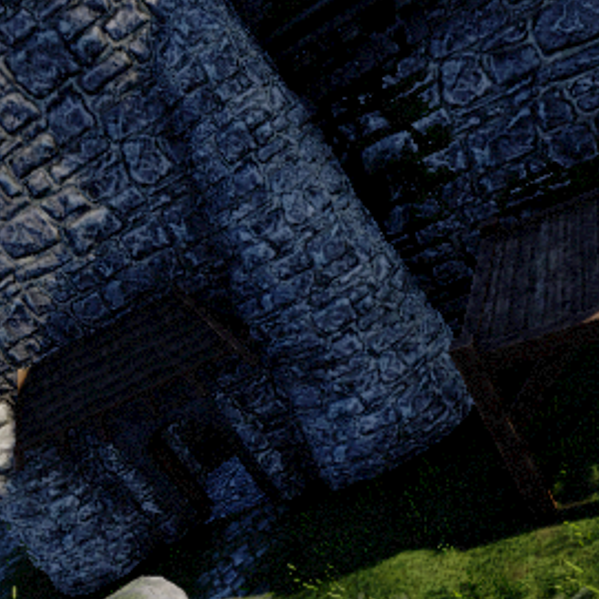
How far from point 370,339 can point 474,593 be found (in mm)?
4798

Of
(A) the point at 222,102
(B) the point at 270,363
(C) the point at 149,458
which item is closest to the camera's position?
(A) the point at 222,102

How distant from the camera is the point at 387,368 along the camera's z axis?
42.6 ft

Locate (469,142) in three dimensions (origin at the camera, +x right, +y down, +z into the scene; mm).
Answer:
(3084, -2694, 13522)

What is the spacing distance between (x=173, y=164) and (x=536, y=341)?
7030 millimetres

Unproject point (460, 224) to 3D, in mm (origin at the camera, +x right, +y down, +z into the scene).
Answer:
(3147, -1333, 14265)

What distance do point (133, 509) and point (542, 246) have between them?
11.0 meters

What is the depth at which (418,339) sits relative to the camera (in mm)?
13274

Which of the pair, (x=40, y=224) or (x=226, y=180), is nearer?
(x=226, y=180)

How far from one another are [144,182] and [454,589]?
28.3 ft

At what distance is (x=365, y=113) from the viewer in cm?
1383

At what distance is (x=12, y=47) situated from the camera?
12409 mm

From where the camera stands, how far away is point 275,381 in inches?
565

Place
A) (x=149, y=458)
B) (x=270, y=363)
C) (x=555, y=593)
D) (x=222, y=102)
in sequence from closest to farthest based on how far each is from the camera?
(x=555, y=593) → (x=222, y=102) → (x=270, y=363) → (x=149, y=458)

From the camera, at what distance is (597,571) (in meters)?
9.10

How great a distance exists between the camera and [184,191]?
12983 millimetres

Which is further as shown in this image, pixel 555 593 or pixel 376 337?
pixel 376 337

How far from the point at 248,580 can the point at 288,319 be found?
5.23m

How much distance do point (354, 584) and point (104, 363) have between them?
6599 millimetres

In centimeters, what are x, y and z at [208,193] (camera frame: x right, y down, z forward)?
(-156, -171, 1277)

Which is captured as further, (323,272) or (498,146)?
(498,146)

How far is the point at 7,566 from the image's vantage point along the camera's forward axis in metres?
20.1

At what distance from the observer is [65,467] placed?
1593cm
